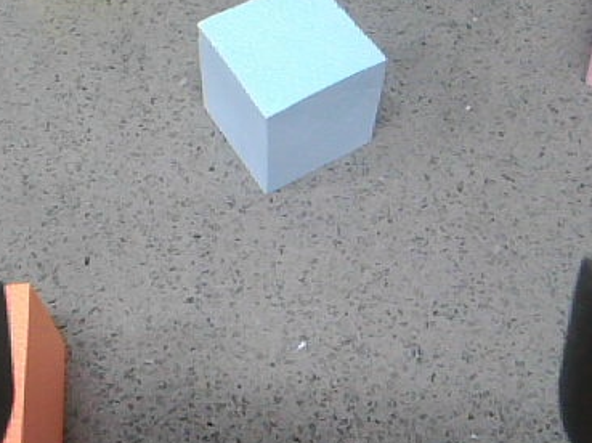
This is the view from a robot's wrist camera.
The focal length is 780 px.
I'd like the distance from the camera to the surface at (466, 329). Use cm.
33.2 centimetres

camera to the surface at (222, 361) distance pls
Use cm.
32.2 centimetres

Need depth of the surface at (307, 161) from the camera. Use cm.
35.5 centimetres

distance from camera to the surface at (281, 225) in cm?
35.2 centimetres

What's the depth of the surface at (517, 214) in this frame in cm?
35.9 centimetres

